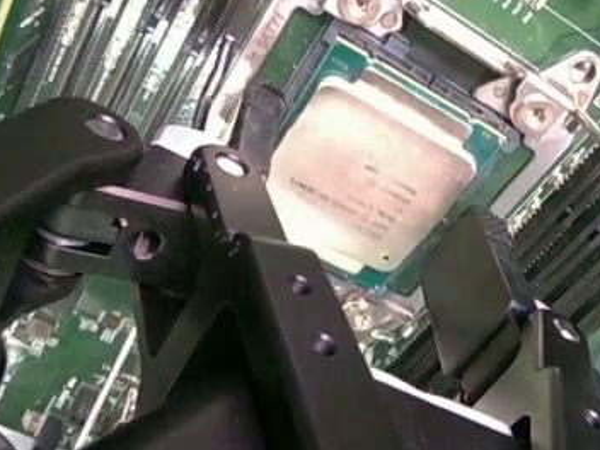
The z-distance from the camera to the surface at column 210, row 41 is 5.7 inches.
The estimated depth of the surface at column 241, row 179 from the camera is 4.4 inches.
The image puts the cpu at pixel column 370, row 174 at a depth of 6.1 inches.
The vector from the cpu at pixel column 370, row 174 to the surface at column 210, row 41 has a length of 1.8 inches.
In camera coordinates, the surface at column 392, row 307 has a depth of 7.2 inches.
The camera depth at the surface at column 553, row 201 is 6.5 inches.
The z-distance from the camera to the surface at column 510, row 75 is 5.6 inches.
